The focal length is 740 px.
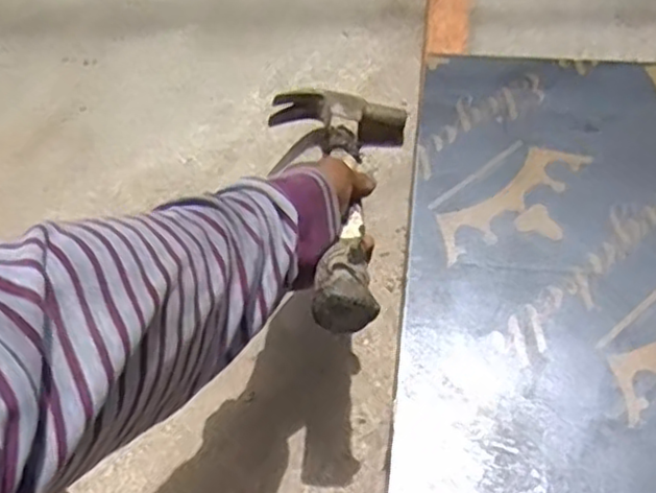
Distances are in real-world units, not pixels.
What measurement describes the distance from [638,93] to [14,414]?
640 mm

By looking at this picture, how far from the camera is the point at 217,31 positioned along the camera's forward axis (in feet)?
2.769

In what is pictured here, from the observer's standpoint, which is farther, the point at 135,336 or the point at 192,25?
the point at 192,25

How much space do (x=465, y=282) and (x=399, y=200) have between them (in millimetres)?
144

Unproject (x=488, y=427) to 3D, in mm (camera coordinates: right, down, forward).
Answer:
(112, 127, 514)

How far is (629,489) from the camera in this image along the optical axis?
487 mm

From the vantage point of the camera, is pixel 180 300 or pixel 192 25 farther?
pixel 192 25

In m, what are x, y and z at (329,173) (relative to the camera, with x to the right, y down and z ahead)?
(0.001, -0.050, 0.511)

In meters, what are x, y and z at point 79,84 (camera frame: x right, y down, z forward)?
(-0.268, -0.175, 0.802)

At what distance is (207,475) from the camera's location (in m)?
0.551

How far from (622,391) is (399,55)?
44.9 centimetres

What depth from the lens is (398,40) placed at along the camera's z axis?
0.833 m

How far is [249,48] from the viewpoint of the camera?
0.823 m

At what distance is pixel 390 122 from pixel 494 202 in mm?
158

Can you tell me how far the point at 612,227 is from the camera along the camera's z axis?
61.2 cm

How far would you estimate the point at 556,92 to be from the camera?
0.706 meters

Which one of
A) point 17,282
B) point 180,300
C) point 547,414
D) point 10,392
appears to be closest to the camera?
point 10,392

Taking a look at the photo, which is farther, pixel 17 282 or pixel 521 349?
pixel 521 349

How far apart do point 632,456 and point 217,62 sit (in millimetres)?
568

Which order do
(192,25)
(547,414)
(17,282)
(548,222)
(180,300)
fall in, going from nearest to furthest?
(17,282)
(180,300)
(547,414)
(548,222)
(192,25)

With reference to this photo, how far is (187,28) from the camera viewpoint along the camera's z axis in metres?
0.853

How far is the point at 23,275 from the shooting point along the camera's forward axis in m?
0.269

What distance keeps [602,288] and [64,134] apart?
53.8 cm
